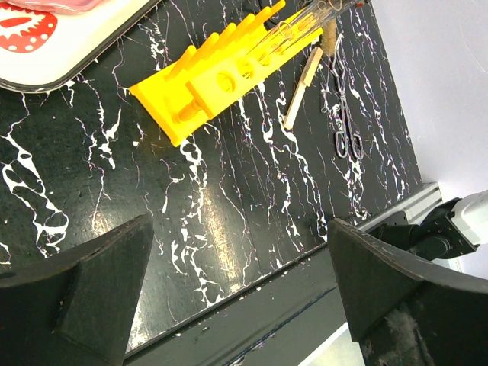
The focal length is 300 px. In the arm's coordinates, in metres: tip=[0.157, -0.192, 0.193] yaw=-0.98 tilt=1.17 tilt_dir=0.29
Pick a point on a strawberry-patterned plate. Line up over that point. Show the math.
Strawberry-patterned plate: at (46, 47)
Spot straight below the gripper: (134, 235)
Offset right in the picture: about -0.097 m
Offset up in the picture: about 0.169 m
Picture right, in the arm's axes = (cos(yaw), sin(yaw)) = (cos(-0.98), sin(-0.98)) = (0.557, -0.830)
Picture up, in the arm's axes = (-sin(yaw), cos(yaw)) = (0.830, 0.557)
Move = offset right * picture right + offset up * picture up = -0.097 * (0.557, -0.830) + 0.169 * (0.830, 0.557) = (0.086, 0.175) m
Target = tip + move = (0.157, -0.192) + (0.086, 0.175) = (0.243, -0.017) m
Length of the move = sqrt(0.086^2 + 0.175^2) = 0.195 m
Lined up already (within 0.02 m)? 0.195 >= 0.02, so no
